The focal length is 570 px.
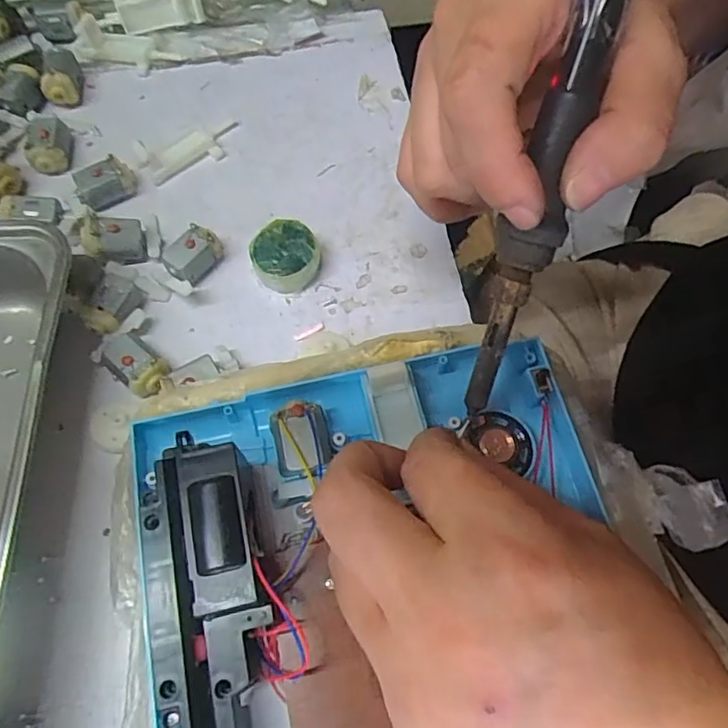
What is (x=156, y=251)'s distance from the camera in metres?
0.287

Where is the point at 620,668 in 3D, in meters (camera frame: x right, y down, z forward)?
(0.059, 0.070, 0.131)

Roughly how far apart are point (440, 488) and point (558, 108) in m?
0.120

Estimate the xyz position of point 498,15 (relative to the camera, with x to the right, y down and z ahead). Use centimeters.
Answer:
(3.7, -9.7, 15.8)

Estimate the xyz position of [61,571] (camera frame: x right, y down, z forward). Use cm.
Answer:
(-12.3, 8.5, 23.3)

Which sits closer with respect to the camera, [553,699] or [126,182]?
[553,699]

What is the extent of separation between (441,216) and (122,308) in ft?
0.497

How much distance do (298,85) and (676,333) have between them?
0.254 m

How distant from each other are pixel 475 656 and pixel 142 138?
0.312m

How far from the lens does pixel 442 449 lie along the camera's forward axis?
6.62 inches

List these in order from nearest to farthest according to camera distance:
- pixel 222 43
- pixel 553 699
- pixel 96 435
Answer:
pixel 553 699, pixel 96 435, pixel 222 43

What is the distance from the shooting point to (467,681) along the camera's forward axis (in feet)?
0.439

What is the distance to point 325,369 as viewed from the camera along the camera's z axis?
22.6 cm

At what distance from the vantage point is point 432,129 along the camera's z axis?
201 millimetres

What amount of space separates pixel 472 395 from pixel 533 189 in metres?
0.077

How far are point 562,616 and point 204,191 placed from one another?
0.880 ft

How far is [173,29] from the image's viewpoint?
350 mm

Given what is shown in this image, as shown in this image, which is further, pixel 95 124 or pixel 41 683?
pixel 95 124

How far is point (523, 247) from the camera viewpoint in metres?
0.185

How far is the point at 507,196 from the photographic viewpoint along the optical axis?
16.8cm

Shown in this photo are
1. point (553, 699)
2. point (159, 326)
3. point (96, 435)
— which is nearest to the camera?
point (553, 699)

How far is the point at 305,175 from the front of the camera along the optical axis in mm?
317

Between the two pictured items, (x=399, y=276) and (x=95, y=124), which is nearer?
(x=399, y=276)
